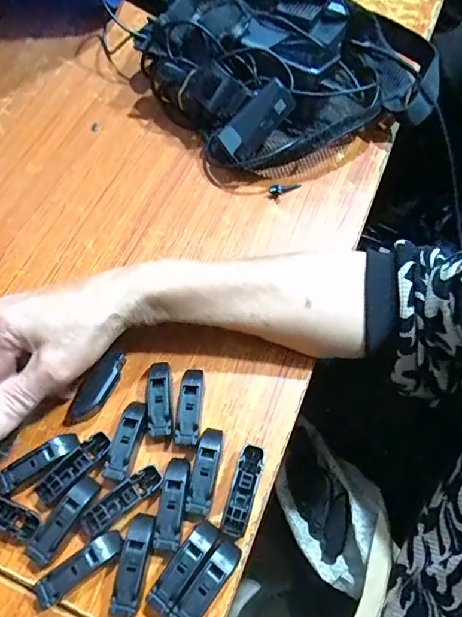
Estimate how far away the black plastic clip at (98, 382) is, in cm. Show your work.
Endpoints: (114, 350), (69, 424)
True size ≈ 6.5 cm
Size in pixels = √((114 - 69)² + (424 - 350)²) = 87 px
Focal length ≈ 450 px
Distance from the camera = focal length × true size / size in pixels = 450 × 6.5 / 87 = 33.6 cm
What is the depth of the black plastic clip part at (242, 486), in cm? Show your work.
Endpoints: (255, 446), (230, 537)
True size ≈ 6.2 cm
Size in pixels = √((255 - 230)² + (537 - 446)²) = 94 px
Distance from the camera = focal length × true size / size in pixels = 450 × 6.2 / 94 = 29.7 cm
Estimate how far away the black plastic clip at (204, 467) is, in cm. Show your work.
Endpoints: (213, 429), (195, 517)
True size ≈ 6.1 cm
Size in pixels = √((213 - 195)² + (517 - 429)²) = 90 px
Distance from the camera = focal length × true size / size in pixels = 450 × 6.1 / 90 = 30.5 cm
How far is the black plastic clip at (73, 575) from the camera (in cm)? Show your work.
Endpoints: (37, 600), (119, 534)
True size ≈ 6.6 cm
Size in pixels = √((119 - 37)² + (600 - 534)²) = 105 px
Distance from the camera = focal length × true size / size in pixels = 450 × 6.6 / 105 = 28.3 cm
